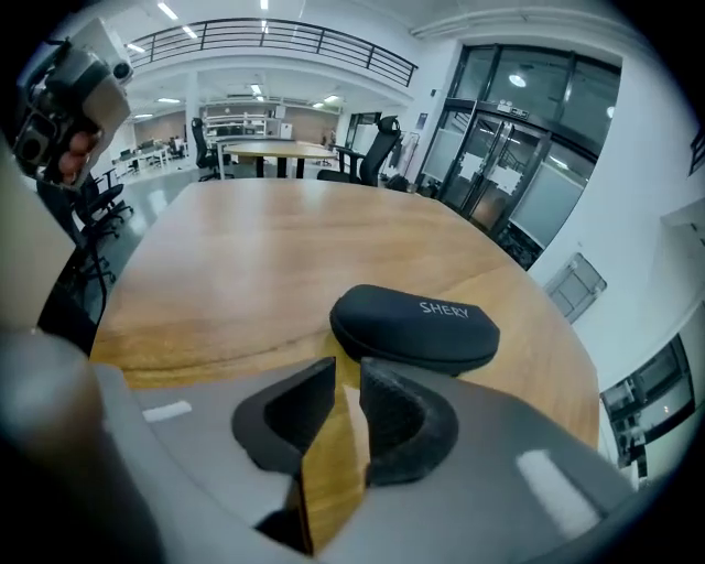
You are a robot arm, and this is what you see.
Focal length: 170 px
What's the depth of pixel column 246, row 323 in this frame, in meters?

Pixel column 246, row 323 has a depth from the camera of 0.129 meters.

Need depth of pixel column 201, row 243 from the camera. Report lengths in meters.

Along the camera's viewing axis, pixel column 201, row 243 is 0.180 meters out.

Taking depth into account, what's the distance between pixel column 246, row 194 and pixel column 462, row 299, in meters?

A string stretched from pixel column 246, row 194 to pixel column 462, row 299 would measure 0.458 meters.

